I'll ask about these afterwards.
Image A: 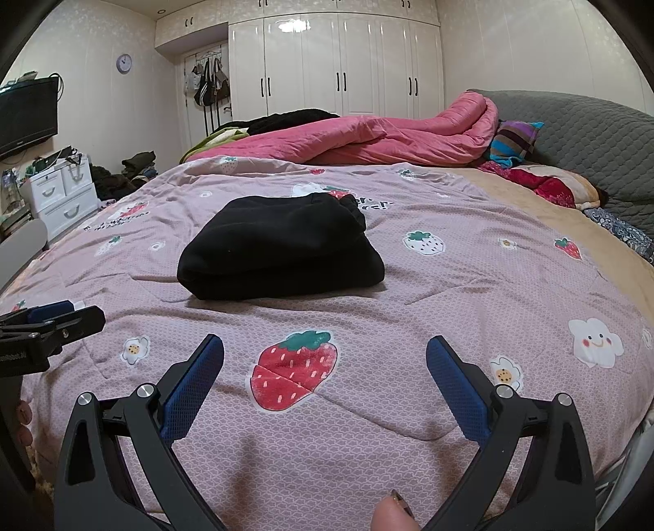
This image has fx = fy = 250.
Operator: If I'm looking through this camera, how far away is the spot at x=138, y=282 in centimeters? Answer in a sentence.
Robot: Its depth is about 27.3 cm.
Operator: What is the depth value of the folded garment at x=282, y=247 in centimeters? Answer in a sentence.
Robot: Its depth is about 21.2 cm.
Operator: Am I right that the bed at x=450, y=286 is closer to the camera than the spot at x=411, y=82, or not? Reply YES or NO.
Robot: YES
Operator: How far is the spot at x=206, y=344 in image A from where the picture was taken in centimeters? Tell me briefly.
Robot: Looks like 9.7 cm.
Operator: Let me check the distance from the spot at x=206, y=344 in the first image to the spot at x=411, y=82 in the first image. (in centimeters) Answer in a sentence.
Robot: My estimate is 302.2 cm.
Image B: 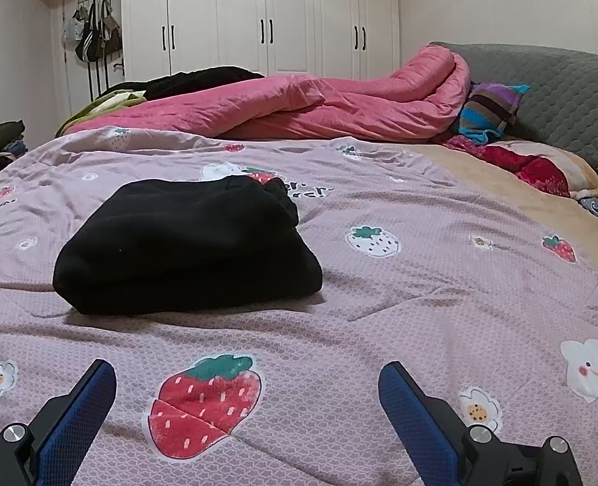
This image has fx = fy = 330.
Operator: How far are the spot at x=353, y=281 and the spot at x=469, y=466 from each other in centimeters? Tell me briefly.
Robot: Just about 21.0 cm.
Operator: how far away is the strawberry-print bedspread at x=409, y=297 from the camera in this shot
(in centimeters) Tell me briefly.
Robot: 25.0 cm.
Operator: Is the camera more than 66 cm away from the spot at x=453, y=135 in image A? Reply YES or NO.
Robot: YES
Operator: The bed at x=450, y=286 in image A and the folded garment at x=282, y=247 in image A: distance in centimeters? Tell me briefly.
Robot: About 16.9 cm, straight-line.
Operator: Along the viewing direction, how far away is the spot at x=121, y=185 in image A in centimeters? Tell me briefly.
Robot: 134.8 cm or so.
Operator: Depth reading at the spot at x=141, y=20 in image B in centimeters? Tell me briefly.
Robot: Maybe 198.2 cm.
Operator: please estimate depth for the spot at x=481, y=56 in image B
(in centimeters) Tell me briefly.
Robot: Somewhere near 132.8 cm.
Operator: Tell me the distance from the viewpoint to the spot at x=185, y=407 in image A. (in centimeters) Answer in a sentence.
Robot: The spot at x=185, y=407 in image A sits about 6.7 cm away.
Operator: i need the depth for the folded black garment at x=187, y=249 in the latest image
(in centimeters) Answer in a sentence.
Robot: It's about 20.4 cm away.
